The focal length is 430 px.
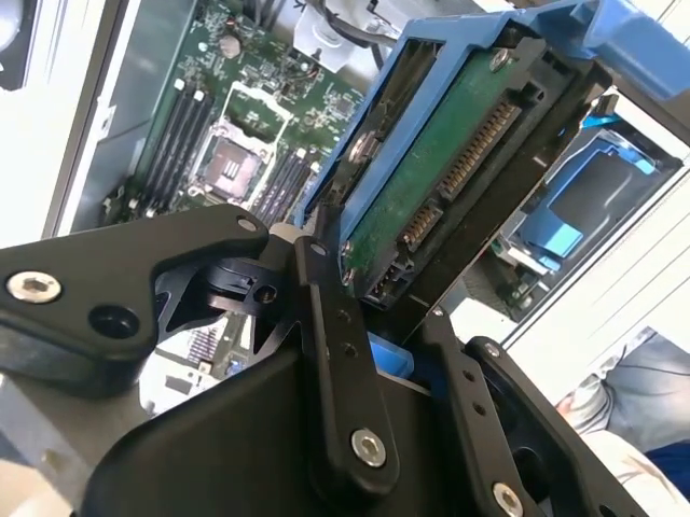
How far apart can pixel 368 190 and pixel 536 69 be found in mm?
59

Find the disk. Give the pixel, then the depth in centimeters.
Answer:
(453, 162), 10.2 centimeters

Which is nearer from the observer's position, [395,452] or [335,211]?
[395,452]

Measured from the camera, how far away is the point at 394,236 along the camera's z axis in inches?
4.42

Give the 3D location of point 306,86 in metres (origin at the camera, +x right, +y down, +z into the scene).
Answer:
(-0.038, -0.177, 0.445)

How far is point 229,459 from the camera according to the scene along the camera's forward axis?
6.2 centimetres

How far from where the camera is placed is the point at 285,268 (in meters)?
0.111

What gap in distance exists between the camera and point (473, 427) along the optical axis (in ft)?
0.268

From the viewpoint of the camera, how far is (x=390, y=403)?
0.292 ft

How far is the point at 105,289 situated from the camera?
71mm

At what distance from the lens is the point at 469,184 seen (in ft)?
0.333

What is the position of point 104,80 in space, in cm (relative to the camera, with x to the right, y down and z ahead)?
(-17.3, -12.8, 30.6)

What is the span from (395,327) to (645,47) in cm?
8.1

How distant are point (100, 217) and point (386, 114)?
1.272 feet

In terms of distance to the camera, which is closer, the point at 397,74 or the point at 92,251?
the point at 92,251

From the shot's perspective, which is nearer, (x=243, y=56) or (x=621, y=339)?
(x=243, y=56)

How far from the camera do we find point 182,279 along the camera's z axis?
3.64 inches

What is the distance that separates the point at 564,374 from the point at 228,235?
71.1cm
